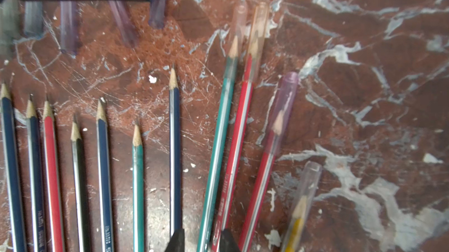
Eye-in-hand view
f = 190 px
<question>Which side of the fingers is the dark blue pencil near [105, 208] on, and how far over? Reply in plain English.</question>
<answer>Maybe 2.7 in to the left.</answer>
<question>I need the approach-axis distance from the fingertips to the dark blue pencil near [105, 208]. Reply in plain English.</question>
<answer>1.3 in ahead.</answer>
